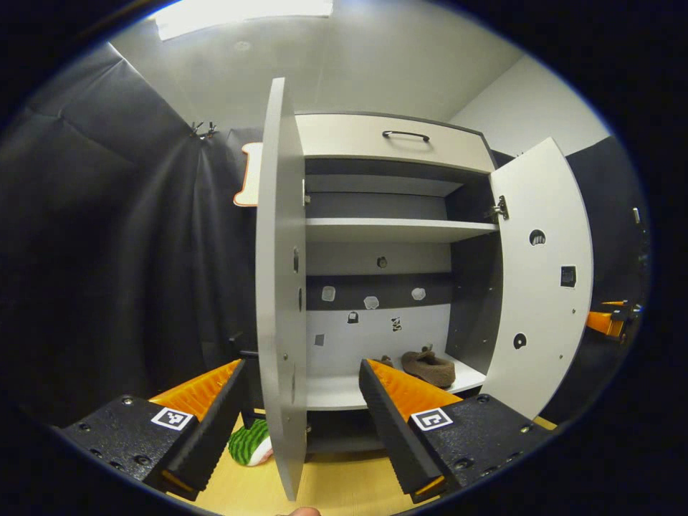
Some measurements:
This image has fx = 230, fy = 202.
Prompt: Camera distance of point (x=112, y=259)? Answer in centimetres.
Response: 30.3 centimeters

Prompt: At what distance from the camera does point (x=228, y=294) appear? Answer in centimetres.
Response: 71.2 centimeters

Prompt: camera to point (x=448, y=108) longer than camera to point (x=119, y=335)?
Response: Yes

Prompt: please estimate depth for point (x=231, y=303)
Answer in centimetres.
Response: 71.1 centimeters

